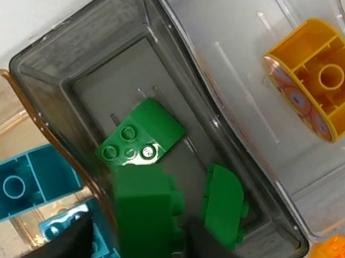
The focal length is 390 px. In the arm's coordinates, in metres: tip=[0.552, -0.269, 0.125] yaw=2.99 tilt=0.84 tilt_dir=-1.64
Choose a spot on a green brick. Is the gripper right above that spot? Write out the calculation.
Green brick: pixel (145, 221)
Going straight down, the gripper lands at: (138, 220)
Offset right in the image ≈ 0.004 m
Offset up in the image ≈ 0.002 m
Image right, in the arm's axes = (cos(yaw), sin(yaw)) = (cos(2.99), sin(2.99)) = (-0.989, 0.151)
Image up, in the arm's axes = (-sin(yaw), cos(yaw)) = (-0.151, -0.989)
Move = offset right · image right + offset up · image up = 0.004 · (-0.989, 0.151) + 0.002 · (-0.151, -0.989) = (-0.004, -0.001) m
Goal = tip + move = (0.552, -0.269) + (-0.004, -0.001) = (0.548, -0.270) m
Length of the move = √((-0.004)² + (-0.001)²) = 0.004 m
Lined up (within 0.02 m)? 0.004 < 0.02, so yes
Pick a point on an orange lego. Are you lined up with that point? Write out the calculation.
Orange lego: pixel (324, 80)
Going straight down, the gripper lands at: (138, 220)
Offset right in the image ≈ 0.089 m
Offset up in the image ≈ 0.065 m
Image right, in the arm's axes = (cos(yaw), sin(yaw)) = (cos(2.99), sin(2.99)) = (-0.989, 0.151)
Image up, in the arm's axes = (-sin(yaw), cos(yaw)) = (-0.151, -0.989)
Move = offset right · image right + offset up · image up = 0.089 · (-0.989, 0.151) + 0.065 · (-0.151, -0.989) = (-0.098, -0.051) m
Goal = tip + move = (0.552, -0.269) + (-0.098, -0.051) = (0.454, -0.320) m
Length of the move = √((-0.098)² + (-0.051)²) = 0.110 m
Lined up (within 0.02 m)? 0.110 ≥ 0.02, so no
